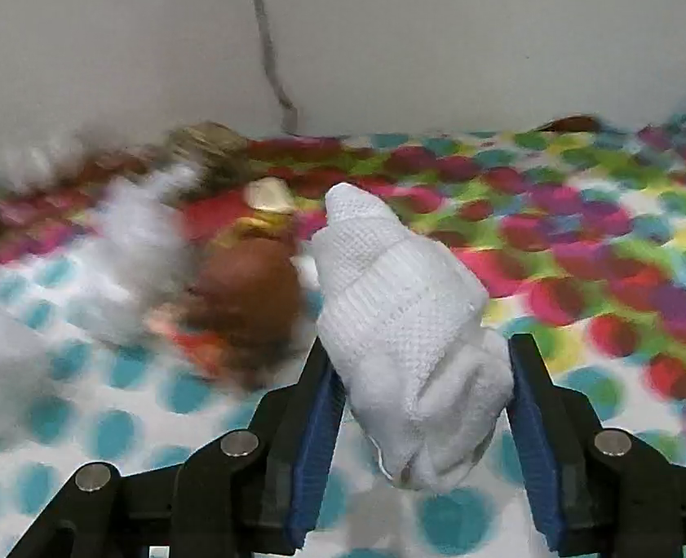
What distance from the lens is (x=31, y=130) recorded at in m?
0.36

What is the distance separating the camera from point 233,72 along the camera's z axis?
308 mm

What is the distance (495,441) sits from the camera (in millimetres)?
161

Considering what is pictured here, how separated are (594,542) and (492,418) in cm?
4.0

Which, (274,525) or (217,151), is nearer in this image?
(274,525)

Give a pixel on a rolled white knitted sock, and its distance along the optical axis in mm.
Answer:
(402, 318), 97 mm

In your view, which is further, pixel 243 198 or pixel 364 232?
pixel 243 198

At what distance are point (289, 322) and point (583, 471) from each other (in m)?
0.14

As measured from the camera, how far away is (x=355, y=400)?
0.321 ft

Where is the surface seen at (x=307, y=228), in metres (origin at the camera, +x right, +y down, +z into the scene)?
(-0.019, -0.026, 0.258)

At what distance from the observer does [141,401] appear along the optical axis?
0.631 feet

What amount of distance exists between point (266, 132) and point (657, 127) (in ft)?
0.91

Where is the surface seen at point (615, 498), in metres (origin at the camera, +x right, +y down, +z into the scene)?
(0.041, 0.036, 0.065)

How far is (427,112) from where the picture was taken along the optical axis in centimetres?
31.3

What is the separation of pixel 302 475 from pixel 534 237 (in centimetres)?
18.7

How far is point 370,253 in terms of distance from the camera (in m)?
0.11

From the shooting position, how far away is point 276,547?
0.07 m
